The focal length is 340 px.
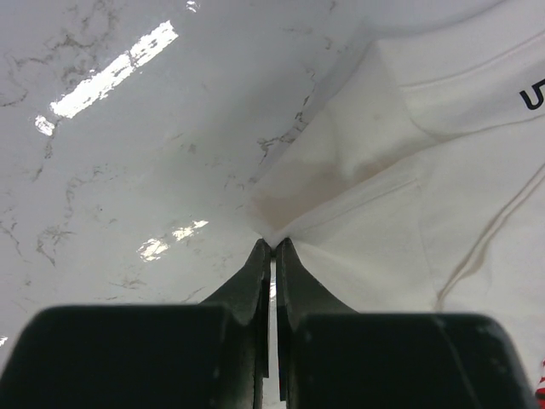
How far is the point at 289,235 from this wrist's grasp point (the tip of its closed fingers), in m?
0.016

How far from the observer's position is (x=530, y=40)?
0.139 meters

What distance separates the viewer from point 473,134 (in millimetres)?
155

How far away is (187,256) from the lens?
0.532 feet

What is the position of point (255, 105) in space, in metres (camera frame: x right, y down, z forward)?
(-0.009, -0.041, 0.135)

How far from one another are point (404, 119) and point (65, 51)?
135mm

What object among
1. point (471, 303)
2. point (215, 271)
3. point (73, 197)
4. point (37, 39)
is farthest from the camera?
point (471, 303)

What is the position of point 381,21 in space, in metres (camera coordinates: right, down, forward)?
(0.041, -0.072, 0.129)

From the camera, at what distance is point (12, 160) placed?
129mm

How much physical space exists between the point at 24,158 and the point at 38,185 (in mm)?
12

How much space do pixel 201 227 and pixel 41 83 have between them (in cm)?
8.2

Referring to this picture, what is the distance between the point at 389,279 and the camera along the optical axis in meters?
0.191

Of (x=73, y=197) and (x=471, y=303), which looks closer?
(x=73, y=197)

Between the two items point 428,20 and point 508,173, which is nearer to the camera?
point 428,20

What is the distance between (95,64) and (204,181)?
5.9cm

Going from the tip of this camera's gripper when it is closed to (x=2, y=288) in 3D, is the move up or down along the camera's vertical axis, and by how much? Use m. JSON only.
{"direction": "down", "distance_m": 0.020}

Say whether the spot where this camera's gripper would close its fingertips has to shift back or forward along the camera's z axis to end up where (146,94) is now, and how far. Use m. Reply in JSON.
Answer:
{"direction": "back", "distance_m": 0.023}

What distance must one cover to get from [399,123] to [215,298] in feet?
0.364

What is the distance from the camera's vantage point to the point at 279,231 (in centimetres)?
16.1

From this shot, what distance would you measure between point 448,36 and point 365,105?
42mm

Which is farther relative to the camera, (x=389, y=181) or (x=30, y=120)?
(x=389, y=181)

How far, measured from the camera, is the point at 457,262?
0.194 metres

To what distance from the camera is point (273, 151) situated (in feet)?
0.477

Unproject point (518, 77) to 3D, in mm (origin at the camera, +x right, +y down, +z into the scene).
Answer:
(106, -56, 145)

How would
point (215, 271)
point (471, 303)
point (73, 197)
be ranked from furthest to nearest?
1. point (471, 303)
2. point (215, 271)
3. point (73, 197)

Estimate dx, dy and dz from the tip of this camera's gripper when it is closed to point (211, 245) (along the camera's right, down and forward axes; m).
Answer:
(-0.030, 0.001, 0.012)

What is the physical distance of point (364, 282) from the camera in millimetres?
188
